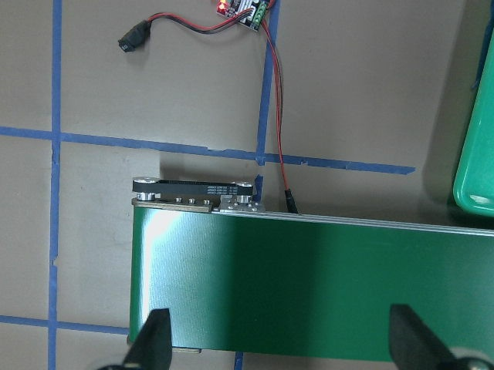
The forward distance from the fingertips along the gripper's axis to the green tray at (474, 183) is 26.9 centimetres.
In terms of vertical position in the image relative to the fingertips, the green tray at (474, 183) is further up.
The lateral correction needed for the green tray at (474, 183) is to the right.
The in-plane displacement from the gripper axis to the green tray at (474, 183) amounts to 25.1 centimetres right and 3.1 centimetres up.
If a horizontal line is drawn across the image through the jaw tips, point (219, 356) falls below it.
